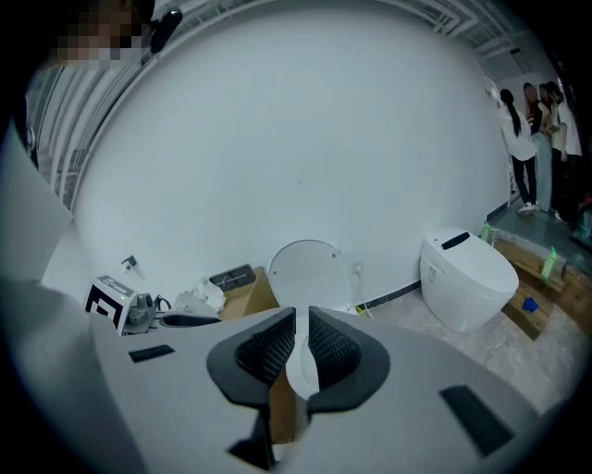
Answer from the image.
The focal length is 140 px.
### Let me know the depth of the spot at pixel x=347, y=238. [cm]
Close to 82.4 cm.

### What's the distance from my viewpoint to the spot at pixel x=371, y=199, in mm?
Roughly 749 mm from the viewpoint.

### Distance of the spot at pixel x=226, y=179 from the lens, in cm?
70.7 cm from the camera.

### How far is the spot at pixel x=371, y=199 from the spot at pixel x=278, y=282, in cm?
I'd say 69.2 cm.

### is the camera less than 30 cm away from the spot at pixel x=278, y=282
Nope

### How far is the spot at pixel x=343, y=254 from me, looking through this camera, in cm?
About 85.9 cm from the camera.

